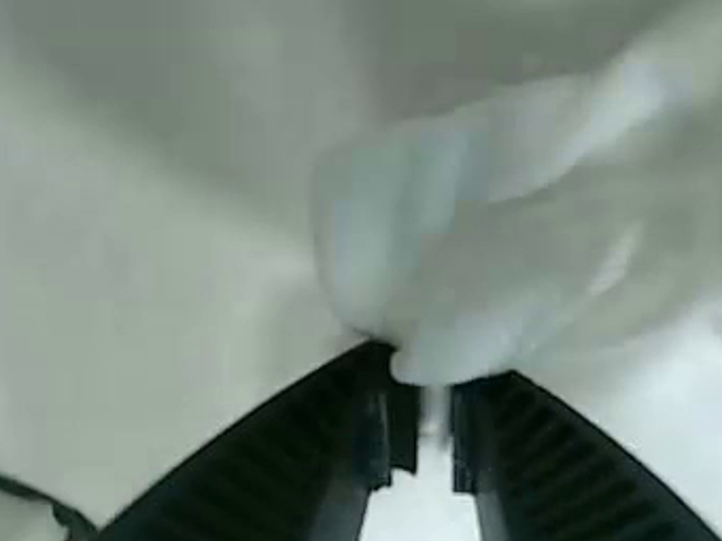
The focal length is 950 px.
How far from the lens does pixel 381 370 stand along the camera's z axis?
0.126 metres

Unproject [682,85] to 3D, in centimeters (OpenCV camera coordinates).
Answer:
(3.5, -2.0, 10.2)

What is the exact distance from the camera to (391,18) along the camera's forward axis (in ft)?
0.343

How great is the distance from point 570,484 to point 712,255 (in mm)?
35

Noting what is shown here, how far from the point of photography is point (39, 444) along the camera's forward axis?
0.176 metres

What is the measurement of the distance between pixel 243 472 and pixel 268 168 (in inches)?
1.49

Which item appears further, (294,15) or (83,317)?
(83,317)

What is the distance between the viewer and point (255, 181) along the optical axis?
0.407 feet

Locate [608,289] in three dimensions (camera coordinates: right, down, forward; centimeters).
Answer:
(3.2, 0.3, 12.1)

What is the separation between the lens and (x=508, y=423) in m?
0.116

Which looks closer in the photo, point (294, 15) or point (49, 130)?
point (294, 15)

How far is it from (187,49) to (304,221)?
1.02 inches

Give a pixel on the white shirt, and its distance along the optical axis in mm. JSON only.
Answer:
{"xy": [497, 236], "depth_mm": 120}

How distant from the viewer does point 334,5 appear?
0.344ft

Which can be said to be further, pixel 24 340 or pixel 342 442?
pixel 24 340

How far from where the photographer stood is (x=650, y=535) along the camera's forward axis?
9.4cm

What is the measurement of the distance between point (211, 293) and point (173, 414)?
0.099 ft

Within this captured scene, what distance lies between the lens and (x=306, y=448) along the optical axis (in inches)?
4.35
